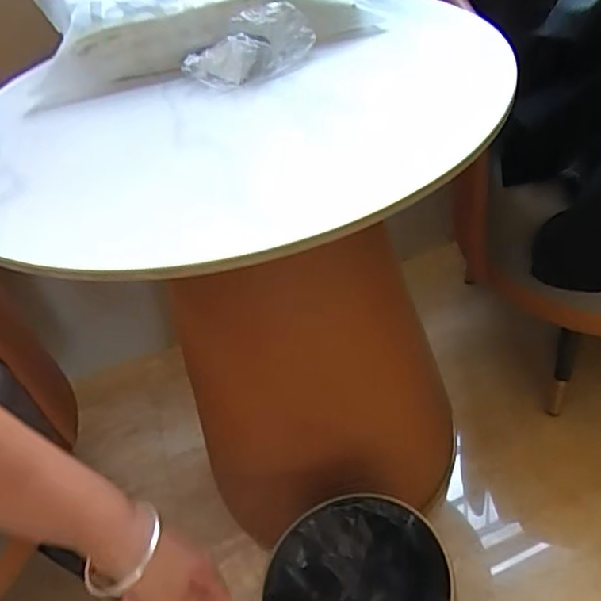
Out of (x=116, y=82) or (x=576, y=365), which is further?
(x=576, y=365)

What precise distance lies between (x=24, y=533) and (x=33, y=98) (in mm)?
499

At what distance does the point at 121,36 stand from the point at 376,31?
11.20 inches

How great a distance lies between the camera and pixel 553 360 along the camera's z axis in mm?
966

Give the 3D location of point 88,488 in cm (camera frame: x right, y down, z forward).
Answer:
(-13.0, 11.7, 39.9)

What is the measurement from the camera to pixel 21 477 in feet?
1.242

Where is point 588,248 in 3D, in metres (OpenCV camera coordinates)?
(0.383, -0.070, 0.750)

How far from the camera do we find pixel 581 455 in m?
0.967

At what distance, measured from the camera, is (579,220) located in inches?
29.55

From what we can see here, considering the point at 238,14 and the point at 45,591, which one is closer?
the point at 238,14

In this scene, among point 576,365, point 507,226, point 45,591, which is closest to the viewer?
point 507,226

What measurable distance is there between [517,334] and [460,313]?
0.720ft

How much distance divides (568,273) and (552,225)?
0.071 metres

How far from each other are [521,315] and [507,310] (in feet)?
0.110

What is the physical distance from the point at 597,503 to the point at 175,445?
2.433 feet

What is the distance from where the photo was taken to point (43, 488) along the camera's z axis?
385mm

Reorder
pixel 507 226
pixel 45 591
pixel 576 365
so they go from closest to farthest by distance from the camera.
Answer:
pixel 507 226
pixel 576 365
pixel 45 591

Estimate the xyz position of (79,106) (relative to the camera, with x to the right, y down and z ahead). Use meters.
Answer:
(-0.238, -0.216, 0.688)

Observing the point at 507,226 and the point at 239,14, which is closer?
the point at 239,14

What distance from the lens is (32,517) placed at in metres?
0.389

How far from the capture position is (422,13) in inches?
27.46

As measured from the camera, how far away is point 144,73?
68.3 centimetres

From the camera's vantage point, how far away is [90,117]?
0.685 m
